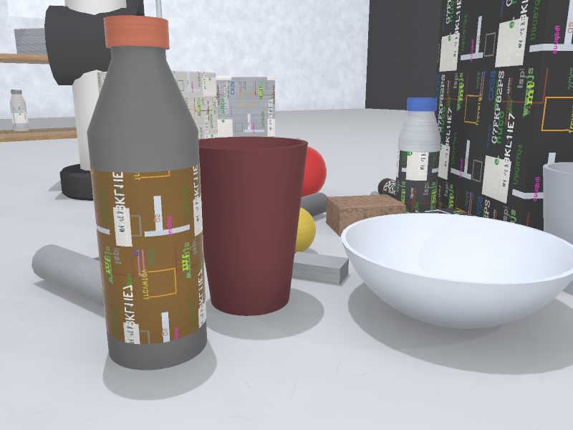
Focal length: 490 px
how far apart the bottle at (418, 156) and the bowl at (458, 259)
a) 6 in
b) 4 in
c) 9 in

a)

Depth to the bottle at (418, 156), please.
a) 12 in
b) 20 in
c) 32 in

b)

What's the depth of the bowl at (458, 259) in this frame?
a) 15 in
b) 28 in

a)

